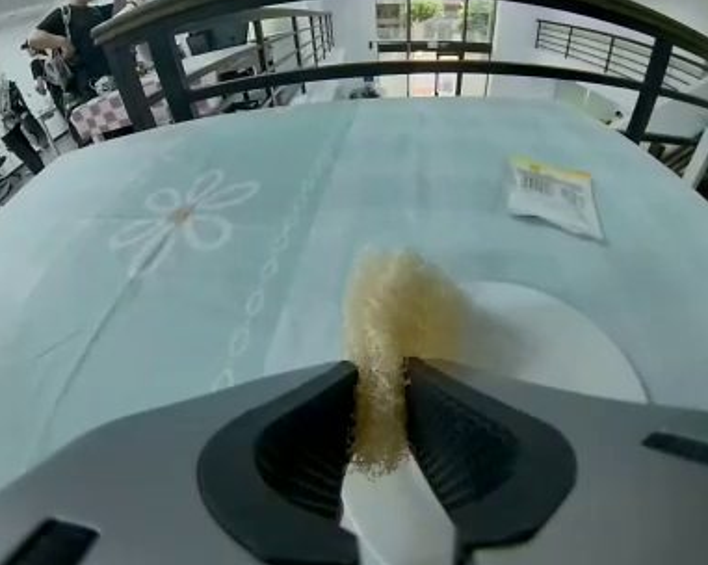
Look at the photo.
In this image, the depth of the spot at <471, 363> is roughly 14.4 centimetres.
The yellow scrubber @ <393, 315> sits 12.2 centimetres from the camera.
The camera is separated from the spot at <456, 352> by 14.6 centimetres.
